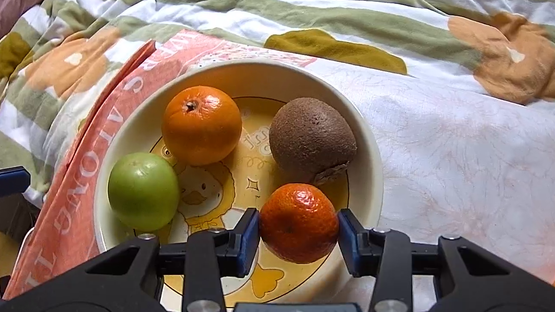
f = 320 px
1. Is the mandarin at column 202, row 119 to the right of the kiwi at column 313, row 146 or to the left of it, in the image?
left
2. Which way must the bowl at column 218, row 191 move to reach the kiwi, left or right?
right
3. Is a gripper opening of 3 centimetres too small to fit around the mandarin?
Yes.
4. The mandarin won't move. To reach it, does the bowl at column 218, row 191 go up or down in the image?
up
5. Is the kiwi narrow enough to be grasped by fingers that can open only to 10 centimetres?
Yes.
